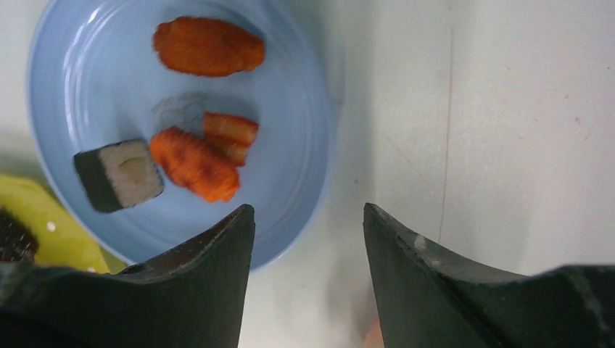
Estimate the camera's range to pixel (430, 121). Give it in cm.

Roughly 18 centimeters

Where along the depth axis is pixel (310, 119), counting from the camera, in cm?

Roughly 19 centimeters

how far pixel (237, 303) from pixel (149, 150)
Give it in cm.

Roughly 15 centimeters

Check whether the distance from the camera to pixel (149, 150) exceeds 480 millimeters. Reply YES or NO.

NO

